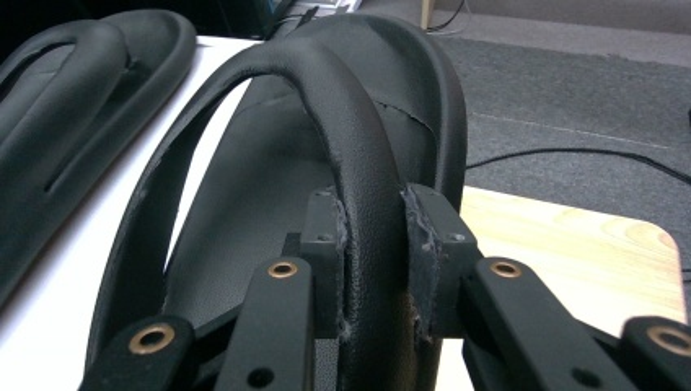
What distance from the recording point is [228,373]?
0.049 m

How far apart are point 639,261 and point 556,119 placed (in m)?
1.015

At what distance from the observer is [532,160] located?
1115mm

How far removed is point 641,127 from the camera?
112.2 centimetres

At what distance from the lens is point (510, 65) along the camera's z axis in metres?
1.313

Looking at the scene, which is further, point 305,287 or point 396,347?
point 396,347

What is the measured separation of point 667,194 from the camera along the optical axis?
100.6 centimetres

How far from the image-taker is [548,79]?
49.78 inches

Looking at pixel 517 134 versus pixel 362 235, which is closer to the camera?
pixel 362 235

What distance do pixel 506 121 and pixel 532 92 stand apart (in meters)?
0.169

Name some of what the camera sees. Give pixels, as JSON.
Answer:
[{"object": "white shelf", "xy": [154, 139]}, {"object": "sole", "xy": [245, 237]}]

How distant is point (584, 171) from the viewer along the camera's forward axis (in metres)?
1.073

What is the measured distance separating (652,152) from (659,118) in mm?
147

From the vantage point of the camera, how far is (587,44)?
1.324m

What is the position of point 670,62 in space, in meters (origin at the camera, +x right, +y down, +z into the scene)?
(1.147, -0.469, 1.235)

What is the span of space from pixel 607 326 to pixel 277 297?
1.128ft

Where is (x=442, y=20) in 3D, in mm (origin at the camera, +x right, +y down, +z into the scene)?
(417, -745, 1487)

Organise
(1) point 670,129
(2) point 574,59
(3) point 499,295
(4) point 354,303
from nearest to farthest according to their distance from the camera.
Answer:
(3) point 499,295 < (4) point 354,303 < (1) point 670,129 < (2) point 574,59
